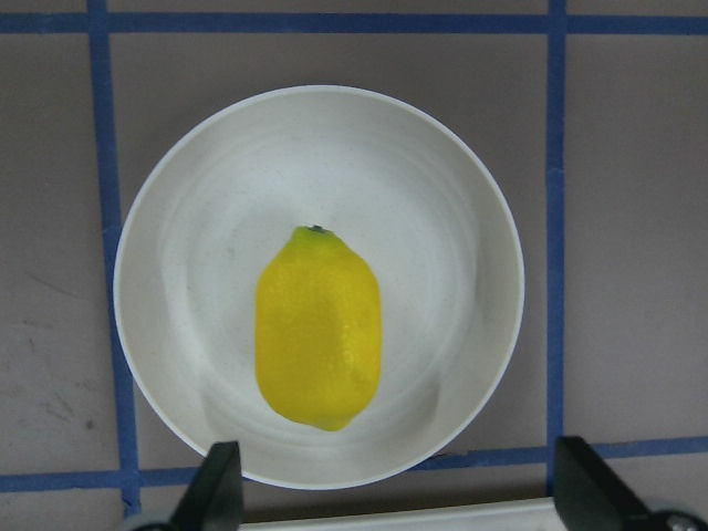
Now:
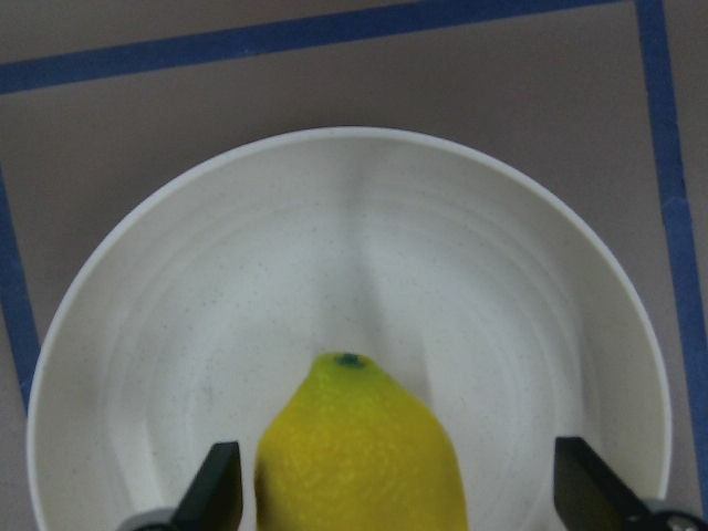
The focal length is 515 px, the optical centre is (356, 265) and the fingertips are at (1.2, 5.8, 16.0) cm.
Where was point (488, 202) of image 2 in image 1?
[431, 150]
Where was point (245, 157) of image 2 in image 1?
[279, 97]
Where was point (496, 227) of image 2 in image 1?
[434, 168]
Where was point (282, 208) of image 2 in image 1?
[298, 136]
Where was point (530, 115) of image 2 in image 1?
[469, 98]
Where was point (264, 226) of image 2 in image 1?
[284, 146]
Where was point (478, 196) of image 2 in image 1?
[425, 145]
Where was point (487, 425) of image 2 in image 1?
[411, 299]
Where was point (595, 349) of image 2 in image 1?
[486, 256]
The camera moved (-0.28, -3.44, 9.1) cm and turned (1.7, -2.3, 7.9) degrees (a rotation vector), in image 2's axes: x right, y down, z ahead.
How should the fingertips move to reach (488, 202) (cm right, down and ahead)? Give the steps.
Same point in image 1: (431, 150)
Lens distortion: small
Without the rotation = (431, 150) rotated by (-1.7, 2.3, -7.9) degrees = (436, 155)
Disparity in x = 436 − 488 = -52 px
Pixels from centre = 436 − 356 = 80 px
Depth = (focal length × move right − pixels from centre × move ahead) ÷ disparity = (515 × (-0.28) − 80 × 9.1) ÷ (-52) = (-144.2 − 728) ÷ (-52) = -872.2 ÷ (-52) = 16.8 cm
Right of the camera = (x − centre x) × depth ÷ focal length = (488 − 356) × 16.8 ÷ 515 = 4.3 cm
Down from the camera = (y − centre y) × depth ÷ focal length = (202 − 265) × 16.8 ÷ 515 = -2.1 cm
From the fingertips = (right, down, depth) − fingertips = (4.3, -2.1, 16.8) − (1.2, 5.8, 16.0) = (3.1, -7.9, 0.8) cm
If I closed now, would that point be between the fingertips? no
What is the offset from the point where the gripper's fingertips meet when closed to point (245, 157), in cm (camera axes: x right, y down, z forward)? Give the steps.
Same point in image 1: (279, 97)
Lens distortion: small
Without the rotation = (279, 97) rotated by (-1.7, 2.3, -7.9) degrees = (280, 125)
Disparity in x = 280 − 245 = 35 px
Pixels from centre = 280 − 356 = -76 px
Depth = (focal length × move right − pixels from centre × move ahead) ÷ disparity = (515 × (-0.28) − (-76) × 9.1) ÷ 35 = (-144.2 − (-691.6)) ÷ 35 = 547.4 ÷ 35 = 15.6 cm
Right of the camera = (x − centre x) × depth ÷ focal length = (245 − 356) × 15.6 ÷ 515 = -3.4 cm
Down from the camera = (y − centre y) × depth ÷ focal length = (157 − 265) × 15.6 ÷ 515 = -3.3 cm
From the fingertips = (right, down, depth) − fingertips = (-3.4, -3.3, 15.6) − (1.2, 5.8, 16.0) = (-4.6, -9.1, -0.4) cm
If I closed now, would that point be between the fingertips? no
